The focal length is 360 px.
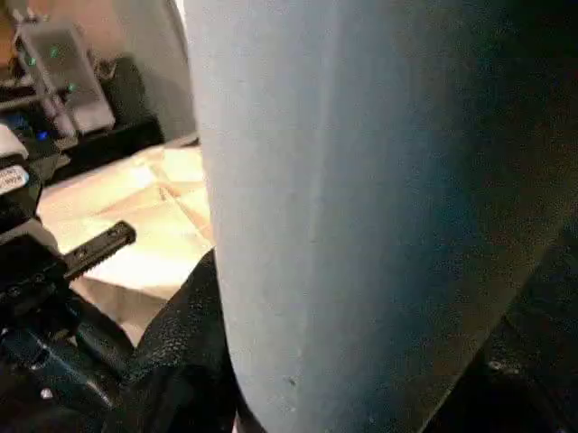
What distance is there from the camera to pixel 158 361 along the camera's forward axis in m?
0.068

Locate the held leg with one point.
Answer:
(362,226)

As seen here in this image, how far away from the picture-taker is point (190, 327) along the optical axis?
0.073 metres

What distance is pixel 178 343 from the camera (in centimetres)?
7.1

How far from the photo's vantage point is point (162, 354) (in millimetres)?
69

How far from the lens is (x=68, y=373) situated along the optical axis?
6.45 inches
